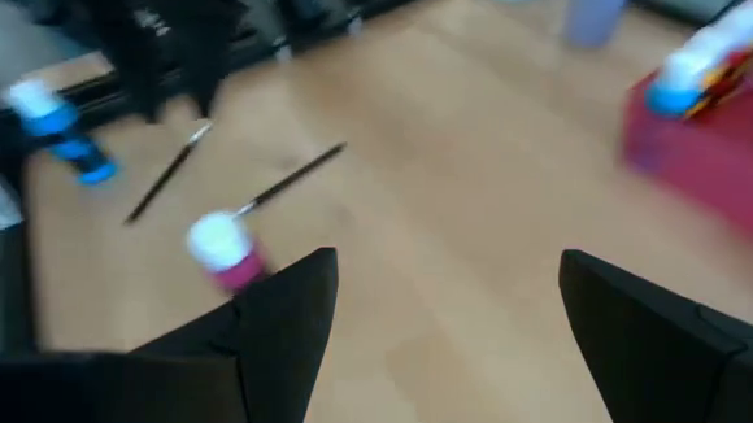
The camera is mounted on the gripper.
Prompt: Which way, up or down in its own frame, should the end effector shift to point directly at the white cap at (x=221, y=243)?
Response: down

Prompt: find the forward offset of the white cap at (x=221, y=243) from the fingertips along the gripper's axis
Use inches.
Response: 4.4in

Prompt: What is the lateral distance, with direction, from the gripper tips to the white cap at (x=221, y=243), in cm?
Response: left 11.7cm

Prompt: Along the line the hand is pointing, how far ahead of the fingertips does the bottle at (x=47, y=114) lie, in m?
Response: 0.262m

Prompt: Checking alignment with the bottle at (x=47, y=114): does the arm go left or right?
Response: left

